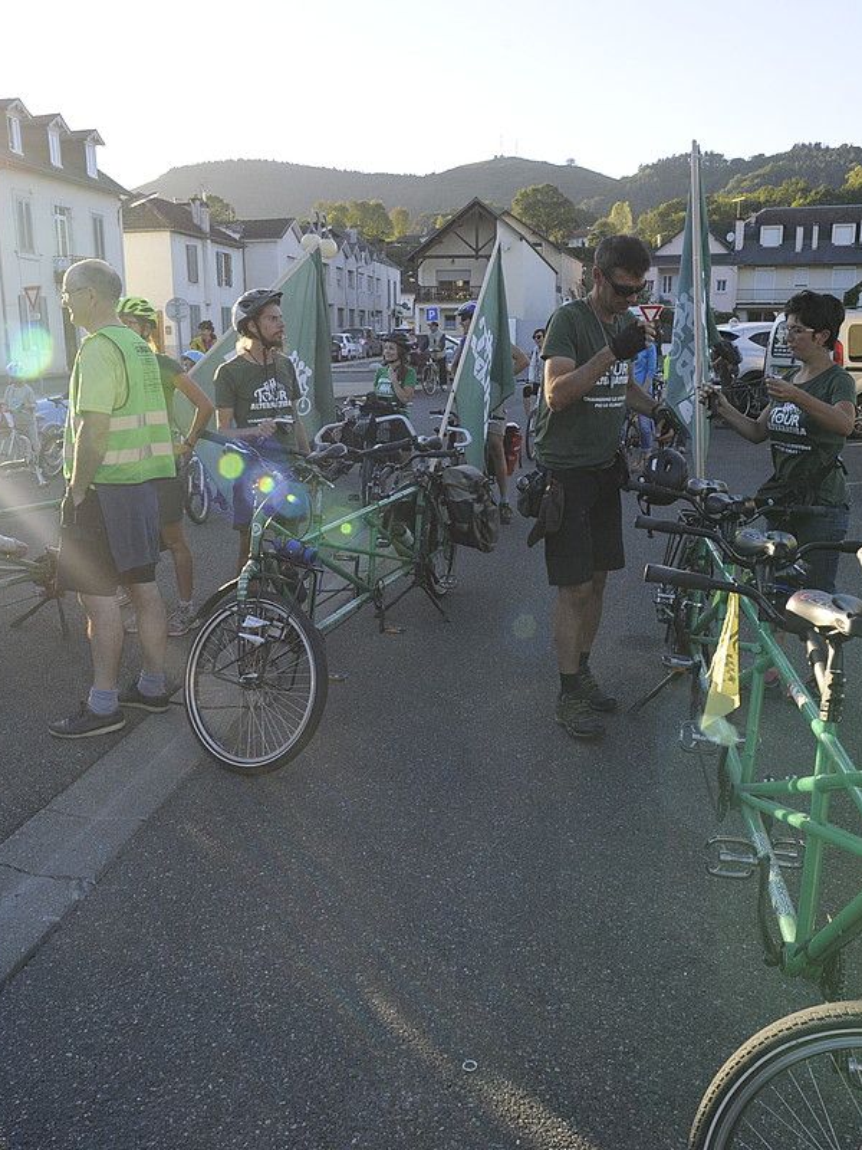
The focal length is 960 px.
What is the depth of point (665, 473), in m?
4.910
